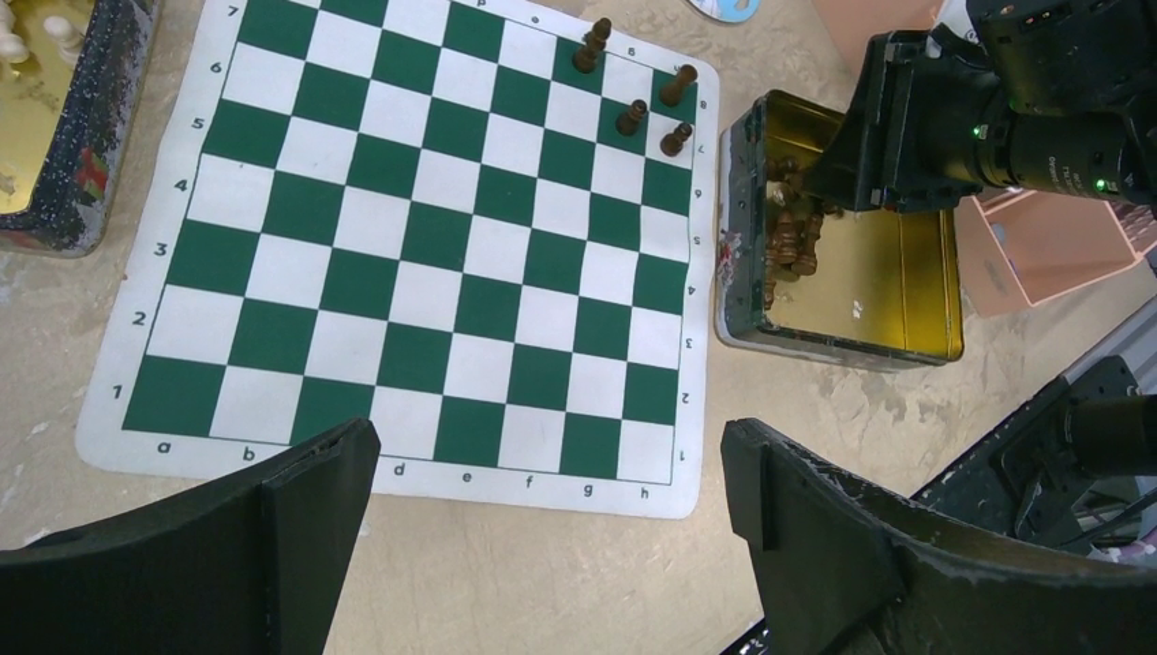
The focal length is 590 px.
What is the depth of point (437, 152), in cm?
36.0
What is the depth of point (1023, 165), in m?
0.278
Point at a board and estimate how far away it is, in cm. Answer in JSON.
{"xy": [423, 255], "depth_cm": 34.5}
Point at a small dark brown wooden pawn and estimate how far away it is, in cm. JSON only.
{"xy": [673, 142], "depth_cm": 40.9}
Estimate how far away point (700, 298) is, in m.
0.404
